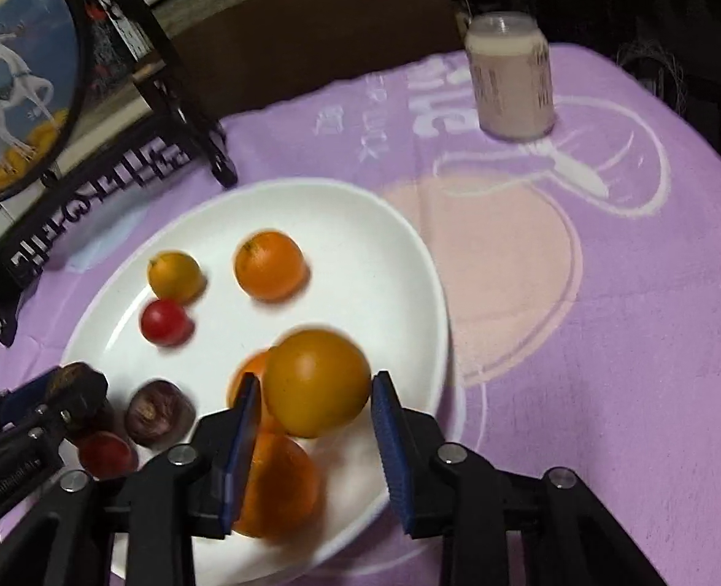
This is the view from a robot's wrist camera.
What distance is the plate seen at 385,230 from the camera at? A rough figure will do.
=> The plate seen at 385,230 sits about 8 inches away.
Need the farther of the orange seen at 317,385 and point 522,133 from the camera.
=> I'd go with point 522,133.
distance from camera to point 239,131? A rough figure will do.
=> Close to 16 inches.
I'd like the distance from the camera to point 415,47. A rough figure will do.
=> Close to 32 inches.
